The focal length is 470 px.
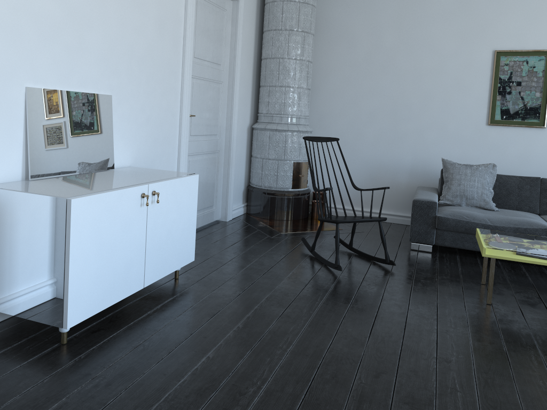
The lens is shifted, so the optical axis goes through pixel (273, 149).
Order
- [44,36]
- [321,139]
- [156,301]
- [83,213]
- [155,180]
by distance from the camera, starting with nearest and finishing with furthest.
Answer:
[83,213]
[44,36]
[156,301]
[321,139]
[155,180]

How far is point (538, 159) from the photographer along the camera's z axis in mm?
5024

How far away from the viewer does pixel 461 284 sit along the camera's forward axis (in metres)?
3.55

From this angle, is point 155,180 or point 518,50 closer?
point 518,50

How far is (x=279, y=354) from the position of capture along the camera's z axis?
7.57 feet

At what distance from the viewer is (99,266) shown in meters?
2.36

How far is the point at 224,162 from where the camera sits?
16.6ft

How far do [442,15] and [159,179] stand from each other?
5204 millimetres

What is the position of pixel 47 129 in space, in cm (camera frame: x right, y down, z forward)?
(-127, -11, 265)

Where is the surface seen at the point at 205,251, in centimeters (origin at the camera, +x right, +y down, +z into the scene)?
(-57, 86, 395)

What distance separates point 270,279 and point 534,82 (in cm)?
364

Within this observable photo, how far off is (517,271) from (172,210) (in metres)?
2.90

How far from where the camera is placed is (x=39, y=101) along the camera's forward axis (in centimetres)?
260

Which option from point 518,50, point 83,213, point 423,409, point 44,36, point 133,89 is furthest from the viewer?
point 518,50

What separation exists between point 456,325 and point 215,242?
7.14 feet

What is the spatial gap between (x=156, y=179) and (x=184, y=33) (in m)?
4.54

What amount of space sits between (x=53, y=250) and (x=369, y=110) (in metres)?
4.14

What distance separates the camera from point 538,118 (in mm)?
5004

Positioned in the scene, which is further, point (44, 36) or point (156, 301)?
point (156, 301)

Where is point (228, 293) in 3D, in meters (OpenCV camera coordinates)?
(-0.29, 0.94, 3.04)

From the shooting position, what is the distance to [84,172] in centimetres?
293

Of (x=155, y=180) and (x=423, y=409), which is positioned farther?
(x=155, y=180)

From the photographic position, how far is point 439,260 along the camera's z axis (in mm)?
4098
